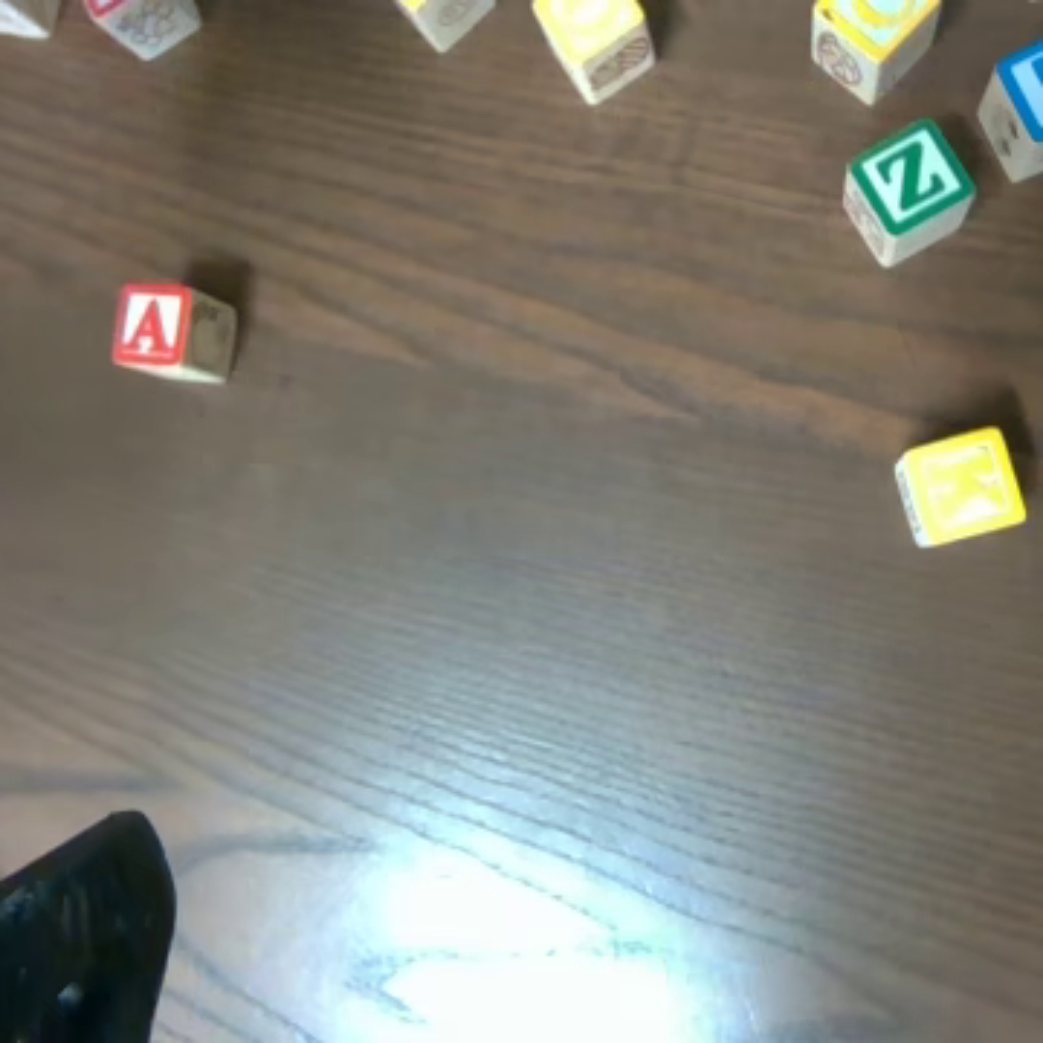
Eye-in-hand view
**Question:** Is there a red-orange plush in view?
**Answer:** no

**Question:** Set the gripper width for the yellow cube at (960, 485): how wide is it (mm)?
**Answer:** 34 mm

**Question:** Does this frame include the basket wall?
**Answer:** no

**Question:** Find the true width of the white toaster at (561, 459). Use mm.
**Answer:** not in the image

